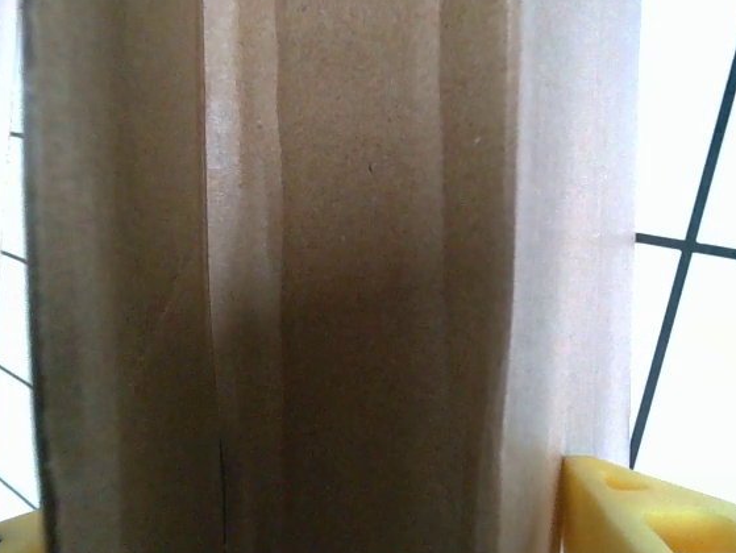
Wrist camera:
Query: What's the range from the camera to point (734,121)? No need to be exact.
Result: ~18cm
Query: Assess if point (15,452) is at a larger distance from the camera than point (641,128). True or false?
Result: true
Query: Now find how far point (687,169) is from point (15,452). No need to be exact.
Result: ~53cm
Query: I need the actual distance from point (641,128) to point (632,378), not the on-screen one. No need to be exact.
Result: ~9cm
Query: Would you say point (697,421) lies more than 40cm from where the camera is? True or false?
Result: false
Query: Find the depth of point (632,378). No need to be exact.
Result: ~19cm
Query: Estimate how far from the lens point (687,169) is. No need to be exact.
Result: ~18cm
